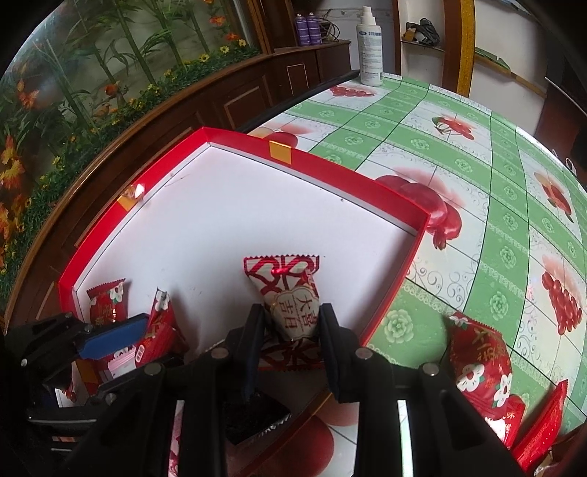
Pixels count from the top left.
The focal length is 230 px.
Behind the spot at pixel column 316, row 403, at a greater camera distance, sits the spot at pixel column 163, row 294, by 0.032 metres.
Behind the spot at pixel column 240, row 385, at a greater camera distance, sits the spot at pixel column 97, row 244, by 0.121 metres.
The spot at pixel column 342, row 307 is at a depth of 0.134 metres.
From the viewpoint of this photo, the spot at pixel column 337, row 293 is 0.139 metres away.
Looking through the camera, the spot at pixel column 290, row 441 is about 0.100 metres away.
